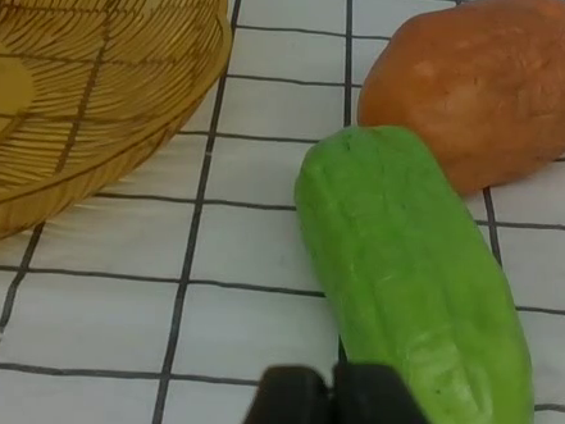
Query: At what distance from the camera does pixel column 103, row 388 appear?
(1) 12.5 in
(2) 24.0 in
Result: (1)
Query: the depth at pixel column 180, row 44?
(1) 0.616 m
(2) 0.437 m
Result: (2)
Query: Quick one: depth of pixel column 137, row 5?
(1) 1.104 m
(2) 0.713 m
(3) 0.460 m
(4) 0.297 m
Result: (3)
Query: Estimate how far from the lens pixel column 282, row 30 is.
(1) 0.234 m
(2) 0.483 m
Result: (2)
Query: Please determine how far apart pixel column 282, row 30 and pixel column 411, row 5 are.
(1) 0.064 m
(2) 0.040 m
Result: (1)
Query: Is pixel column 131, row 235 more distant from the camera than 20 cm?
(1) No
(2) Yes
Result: (2)
